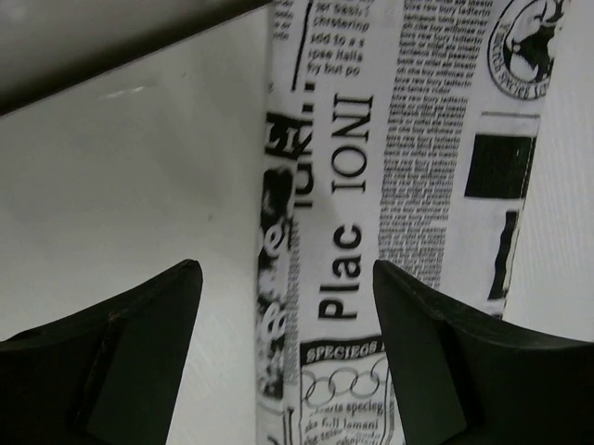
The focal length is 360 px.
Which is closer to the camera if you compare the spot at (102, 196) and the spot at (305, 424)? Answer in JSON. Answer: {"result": "spot at (102, 196)"}
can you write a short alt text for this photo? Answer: a strip of newspaper-print material lies on a pale surface, with two dark gripper jaws in the foreground.
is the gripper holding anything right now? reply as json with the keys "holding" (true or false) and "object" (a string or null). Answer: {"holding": false, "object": null}
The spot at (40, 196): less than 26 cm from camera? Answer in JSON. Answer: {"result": true}
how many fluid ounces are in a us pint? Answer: there are 16 us fluid ounces in a us pint.
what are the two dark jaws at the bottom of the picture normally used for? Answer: they're used for gripping and picking things up.
